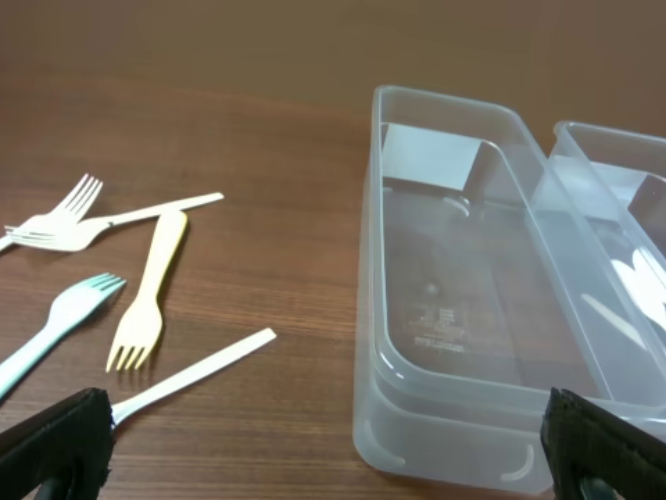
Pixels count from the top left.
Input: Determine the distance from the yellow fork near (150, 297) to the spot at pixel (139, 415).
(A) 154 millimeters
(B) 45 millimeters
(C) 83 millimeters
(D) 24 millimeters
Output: C
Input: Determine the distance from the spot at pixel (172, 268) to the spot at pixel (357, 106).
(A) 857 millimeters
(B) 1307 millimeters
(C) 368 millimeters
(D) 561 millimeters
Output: C
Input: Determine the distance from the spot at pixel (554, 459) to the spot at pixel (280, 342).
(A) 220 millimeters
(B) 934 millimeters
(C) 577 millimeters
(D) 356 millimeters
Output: A
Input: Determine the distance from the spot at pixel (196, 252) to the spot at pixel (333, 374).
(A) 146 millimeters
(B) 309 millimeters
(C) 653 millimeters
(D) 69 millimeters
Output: A
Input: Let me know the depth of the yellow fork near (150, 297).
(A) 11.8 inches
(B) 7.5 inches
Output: A
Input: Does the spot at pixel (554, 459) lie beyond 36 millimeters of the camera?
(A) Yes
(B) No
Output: A
